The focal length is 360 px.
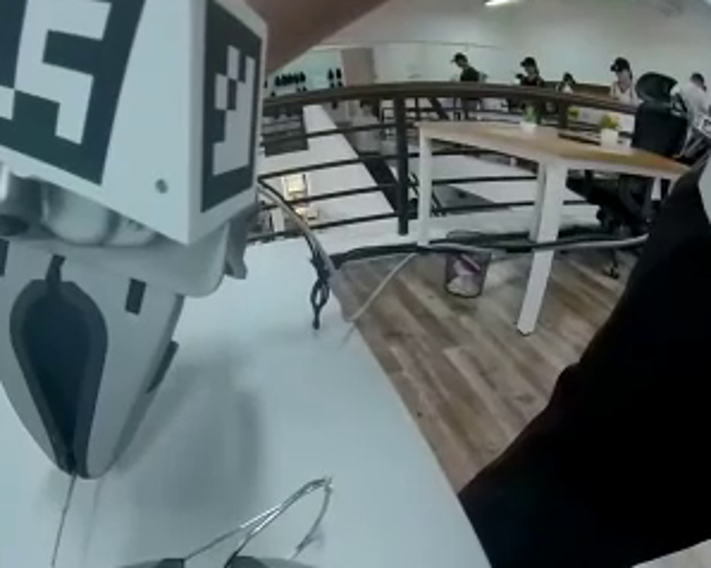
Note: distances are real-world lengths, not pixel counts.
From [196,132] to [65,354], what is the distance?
0.121 meters

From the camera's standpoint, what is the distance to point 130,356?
0.113 metres

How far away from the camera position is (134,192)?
7.8 centimetres

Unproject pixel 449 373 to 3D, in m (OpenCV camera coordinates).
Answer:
(0.393, 0.345, 1.516)

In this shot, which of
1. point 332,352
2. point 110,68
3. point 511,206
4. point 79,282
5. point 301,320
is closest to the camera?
point 110,68

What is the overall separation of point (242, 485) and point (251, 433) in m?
0.036

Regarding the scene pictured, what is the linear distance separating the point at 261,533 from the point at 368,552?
4.8 centimetres

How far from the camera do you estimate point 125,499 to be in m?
0.134

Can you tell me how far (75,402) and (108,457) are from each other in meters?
0.034

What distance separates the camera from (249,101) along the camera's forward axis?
0.106 m

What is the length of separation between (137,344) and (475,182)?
412.4 centimetres

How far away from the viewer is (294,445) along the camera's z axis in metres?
0.180

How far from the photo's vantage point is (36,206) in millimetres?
87

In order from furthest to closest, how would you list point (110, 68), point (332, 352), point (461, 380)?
point (461, 380) → point (332, 352) → point (110, 68)

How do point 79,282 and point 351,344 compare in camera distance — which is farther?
point 351,344

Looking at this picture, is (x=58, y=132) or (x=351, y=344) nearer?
(x=58, y=132)

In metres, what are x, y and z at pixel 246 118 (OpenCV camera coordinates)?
(-0.029, -0.051, 0.107)

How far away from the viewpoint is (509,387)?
147.4cm

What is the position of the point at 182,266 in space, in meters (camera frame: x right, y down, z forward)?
(-0.055, -0.008, 0.110)

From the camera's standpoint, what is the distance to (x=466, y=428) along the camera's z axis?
4.103 feet

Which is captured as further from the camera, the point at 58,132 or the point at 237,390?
the point at 237,390

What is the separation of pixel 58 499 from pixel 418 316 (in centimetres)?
184.9

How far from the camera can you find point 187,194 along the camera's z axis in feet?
0.259
